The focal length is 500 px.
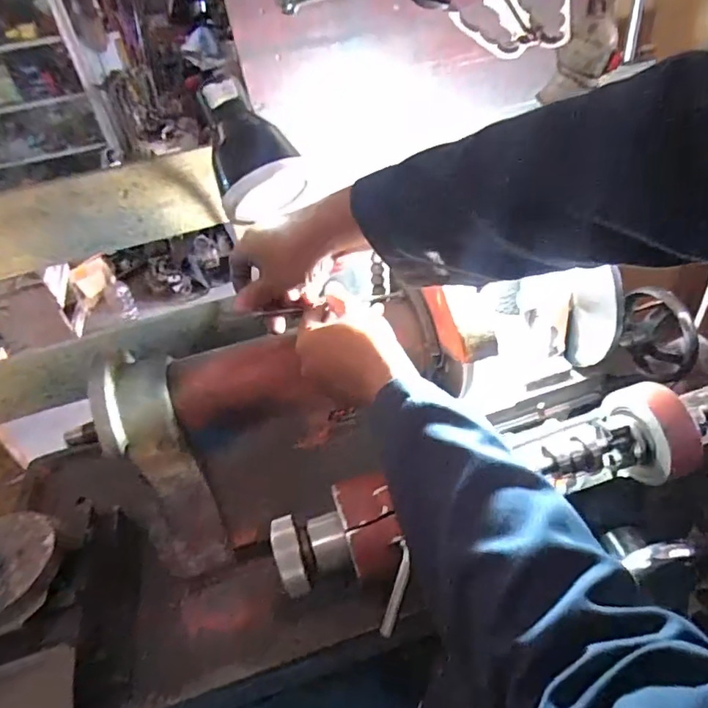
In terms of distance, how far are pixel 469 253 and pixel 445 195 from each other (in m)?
0.043

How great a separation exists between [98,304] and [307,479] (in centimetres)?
180.3

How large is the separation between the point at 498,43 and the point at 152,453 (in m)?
0.455

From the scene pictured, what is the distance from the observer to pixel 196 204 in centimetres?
67.4

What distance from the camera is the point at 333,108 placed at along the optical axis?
0.673m

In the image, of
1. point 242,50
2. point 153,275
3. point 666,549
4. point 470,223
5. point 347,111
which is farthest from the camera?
point 153,275

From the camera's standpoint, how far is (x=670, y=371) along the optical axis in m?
0.698

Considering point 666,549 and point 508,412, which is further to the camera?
point 508,412

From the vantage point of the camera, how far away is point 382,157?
77.4 centimetres

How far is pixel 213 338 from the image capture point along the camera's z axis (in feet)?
2.690

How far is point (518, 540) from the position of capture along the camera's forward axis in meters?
0.290

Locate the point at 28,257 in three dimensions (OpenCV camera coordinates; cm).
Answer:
(-42.7, -12.6, 65.7)

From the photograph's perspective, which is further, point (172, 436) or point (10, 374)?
point (10, 374)

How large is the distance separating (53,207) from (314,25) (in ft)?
1.278

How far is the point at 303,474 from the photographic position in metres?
0.564

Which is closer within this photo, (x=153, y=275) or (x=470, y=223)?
(x=470, y=223)

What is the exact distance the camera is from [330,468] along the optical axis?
56.6 centimetres

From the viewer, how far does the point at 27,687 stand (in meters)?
0.459

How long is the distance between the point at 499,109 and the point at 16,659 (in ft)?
2.807

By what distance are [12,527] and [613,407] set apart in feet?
1.892

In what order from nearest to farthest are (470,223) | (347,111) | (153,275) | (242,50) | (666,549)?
(470,223) < (666,549) < (242,50) < (347,111) < (153,275)

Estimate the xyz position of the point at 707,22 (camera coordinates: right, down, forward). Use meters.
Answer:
(0.706, -0.662, 1.000)

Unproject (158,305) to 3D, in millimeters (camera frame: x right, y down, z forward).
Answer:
(-853, -213, 2187)
